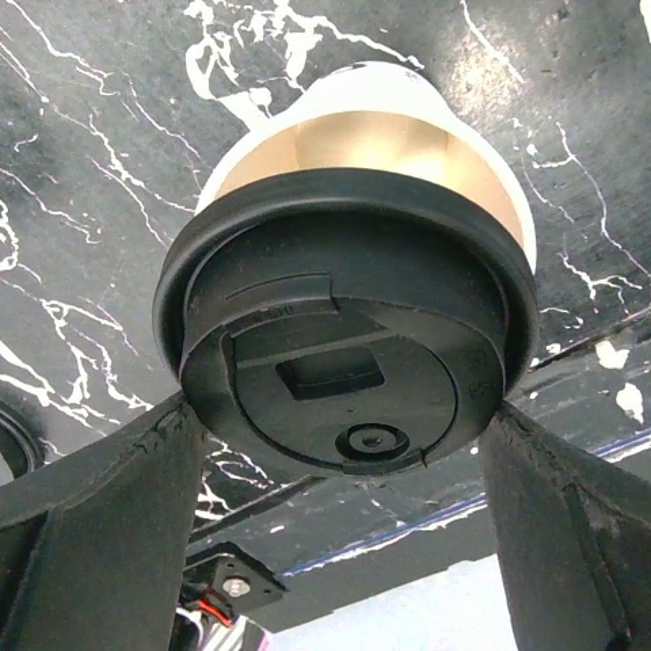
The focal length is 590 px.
Operator: Wider than 4 centimetres? I mean the black lid at pixel (347, 311). (Y/N)
Robot: Y.
